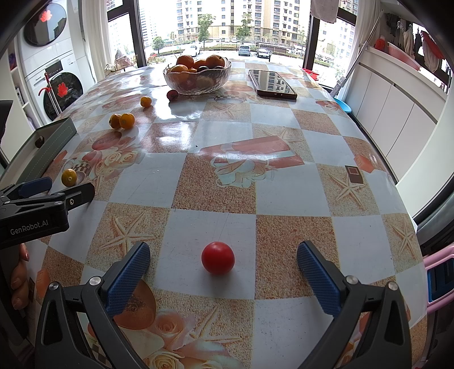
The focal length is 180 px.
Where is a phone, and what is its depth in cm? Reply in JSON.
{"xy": [268, 83], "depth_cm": 28.0}
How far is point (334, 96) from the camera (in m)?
1.236
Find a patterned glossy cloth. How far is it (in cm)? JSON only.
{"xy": [260, 176], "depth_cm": 15.2}
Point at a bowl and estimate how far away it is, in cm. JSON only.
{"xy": [207, 81], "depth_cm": 24.0}
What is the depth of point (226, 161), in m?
0.162
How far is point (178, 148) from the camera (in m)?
0.175
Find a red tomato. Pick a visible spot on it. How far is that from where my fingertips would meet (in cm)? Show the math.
Where the fingertips would meet: pixel (224, 242), depth ≈ 12.9 cm
Red tomato: pixel (218, 258), depth ≈ 9.5 cm
Forward = object depth − fingertip depth = 9.5 − 12.9 = -3.4 cm
Right of the fingertips ≈ -0.4 cm
Down from the fingertips ≈ 0.0 cm
Total distance = √(forward² + right² + down²) = √((-3.4)² + (-0.4)² + 0.0²) = 3.4 cm
